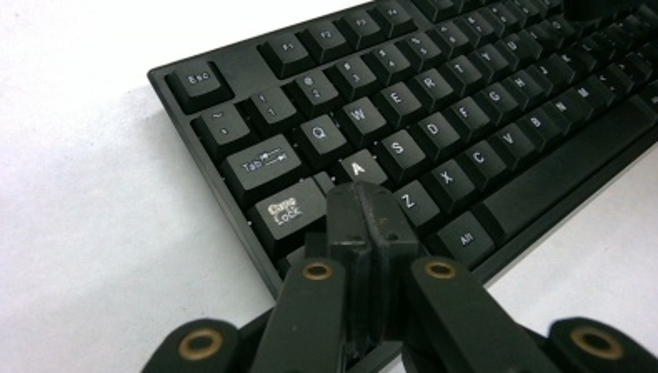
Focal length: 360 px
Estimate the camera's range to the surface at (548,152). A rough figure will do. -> 0.15 m.
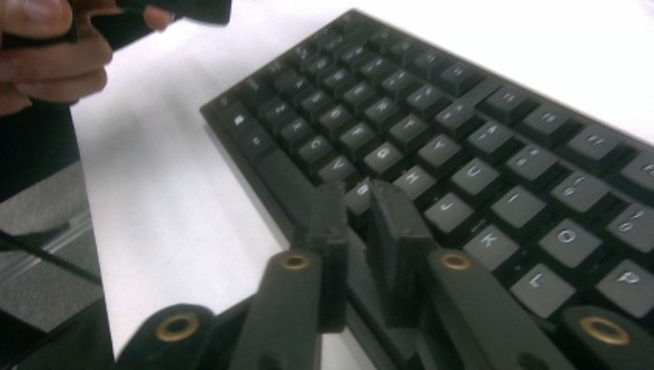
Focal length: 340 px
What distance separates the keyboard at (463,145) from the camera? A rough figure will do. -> 0.14 m.
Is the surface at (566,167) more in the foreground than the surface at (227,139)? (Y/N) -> Y.
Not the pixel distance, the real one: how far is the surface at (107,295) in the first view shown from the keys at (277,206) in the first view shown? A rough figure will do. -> 0.06 m.
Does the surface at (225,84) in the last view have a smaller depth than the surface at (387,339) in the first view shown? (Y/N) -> N.
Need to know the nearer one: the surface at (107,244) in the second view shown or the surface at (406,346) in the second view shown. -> The surface at (406,346) in the second view shown.
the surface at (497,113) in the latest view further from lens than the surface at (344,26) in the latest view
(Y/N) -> N.
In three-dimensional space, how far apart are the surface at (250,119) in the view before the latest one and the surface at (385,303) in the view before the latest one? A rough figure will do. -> 0.09 m.
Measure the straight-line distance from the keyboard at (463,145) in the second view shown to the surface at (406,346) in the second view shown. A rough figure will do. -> 0.09 m.
